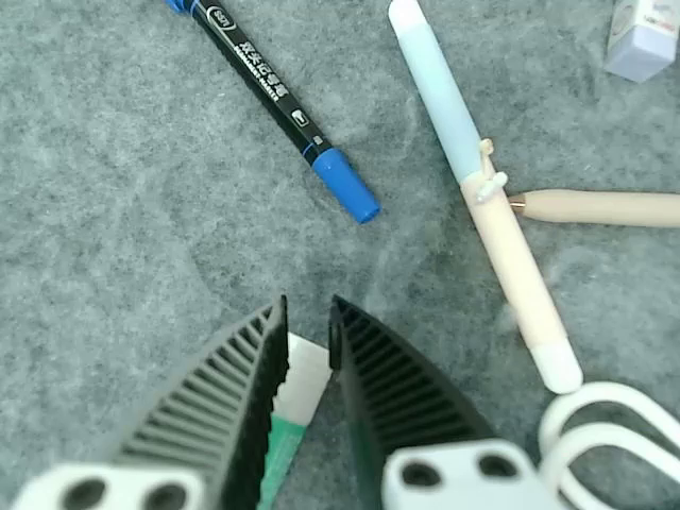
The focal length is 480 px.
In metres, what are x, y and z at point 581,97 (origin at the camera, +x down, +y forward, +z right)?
(-0.060, 0.181, 0.092)

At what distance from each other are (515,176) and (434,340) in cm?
6.7

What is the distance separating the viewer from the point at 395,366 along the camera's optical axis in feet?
0.344

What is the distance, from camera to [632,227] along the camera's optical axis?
172 mm

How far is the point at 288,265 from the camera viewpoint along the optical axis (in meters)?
0.168

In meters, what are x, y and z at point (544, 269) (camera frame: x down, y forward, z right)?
(0.004, 0.169, 0.072)

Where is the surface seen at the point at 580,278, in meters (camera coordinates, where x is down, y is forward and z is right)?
(0.007, 0.168, 0.084)

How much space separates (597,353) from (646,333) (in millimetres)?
19

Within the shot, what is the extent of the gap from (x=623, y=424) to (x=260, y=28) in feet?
0.623

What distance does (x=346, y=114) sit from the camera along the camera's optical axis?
7.03 inches

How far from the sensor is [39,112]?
179 millimetres

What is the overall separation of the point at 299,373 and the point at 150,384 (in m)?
0.051

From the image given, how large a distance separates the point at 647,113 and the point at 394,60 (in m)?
0.097

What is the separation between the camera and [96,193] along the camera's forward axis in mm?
173

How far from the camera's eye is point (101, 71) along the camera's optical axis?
181mm

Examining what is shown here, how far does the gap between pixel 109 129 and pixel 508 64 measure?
15.1 cm

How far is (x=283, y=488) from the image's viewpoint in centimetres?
15.6

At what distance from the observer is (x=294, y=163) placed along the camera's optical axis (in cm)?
17.5
